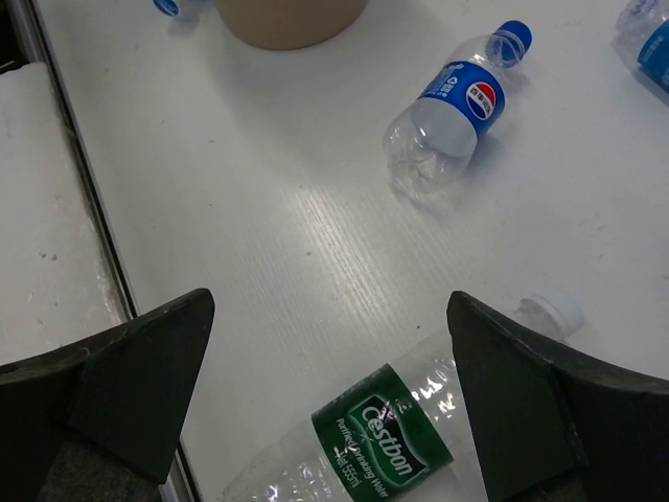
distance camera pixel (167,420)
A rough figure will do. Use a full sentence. Seen from the camera, pixel (167,420) lies at a depth of 114 mm.
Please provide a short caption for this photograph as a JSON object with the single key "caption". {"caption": "Plastic bottles lying on a white surface, viewed between two dark gripper fingers"}
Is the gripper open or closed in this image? The gripper is open.
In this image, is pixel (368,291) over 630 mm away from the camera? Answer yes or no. No.
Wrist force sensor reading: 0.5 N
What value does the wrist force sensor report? 0.5 N
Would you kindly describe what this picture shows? Several clear plastic bottles, including one with a green Cestbon label and one with a blue Pepsi label, lie on a white surface near the base of a tan object, with two dark gripper fingers in the foreground.
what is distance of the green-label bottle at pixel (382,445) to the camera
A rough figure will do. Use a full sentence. The green-label bottle at pixel (382,445) lies at roughly 206 mm from the camera.
